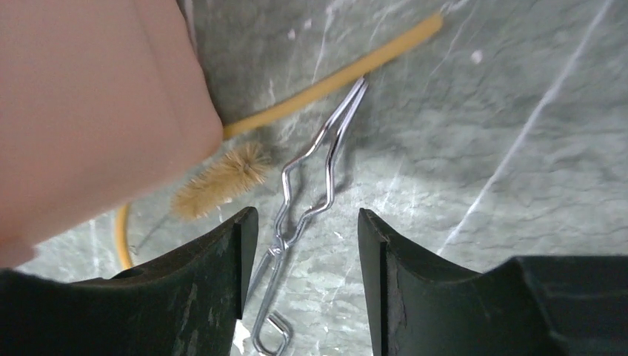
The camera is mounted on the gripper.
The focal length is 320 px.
Looking through the camera, the surface at (361, 330) is about 221 mm away.
Seen from the camera, the surface at (181, 322) lies at a depth of 67 mm.
Looking at the surface at (467, 62) and the surface at (274, 72), the camera sits closer to the surface at (467, 62).
